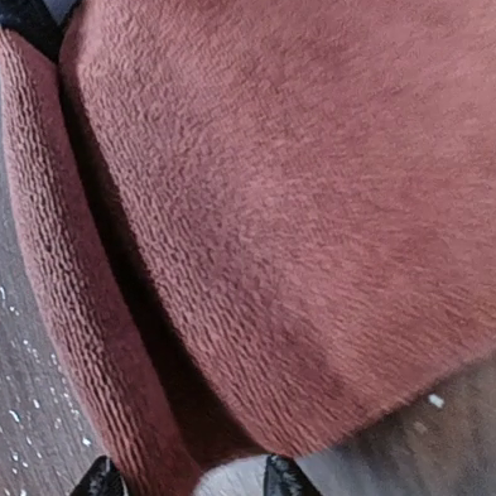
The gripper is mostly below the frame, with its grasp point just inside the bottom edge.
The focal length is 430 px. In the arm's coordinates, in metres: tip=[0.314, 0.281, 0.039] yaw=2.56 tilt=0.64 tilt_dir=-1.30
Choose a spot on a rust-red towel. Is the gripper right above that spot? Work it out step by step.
Rust-red towel: at (308, 203)
Spot straight below the gripper: (193, 475)
Error right in the picture ≈ 0.023 m
Error up in the picture ≈ 0.063 m
Picture right, in the arm's axes = (cos(yaw), sin(yaw)) = (cos(2.56), sin(2.56)) = (-0.836, 0.549)
Picture up, in the arm's axes = (-sin(yaw), cos(yaw)) = (-0.549, -0.836)
Move = error right * picture right + error up * picture up = 0.023 * (-0.836, 0.549) + 0.063 * (-0.549, -0.836) = (-0.054, -0.040) m
Target = tip + move = (0.314, 0.281) + (-0.054, -0.040) = (0.260, 0.241) m
Length of the move = sqrt((-0.054)^2 + (-0.040)^2) = 0.067 m
Lined up (within 0.02 m)? 0.067 >= 0.02, so no
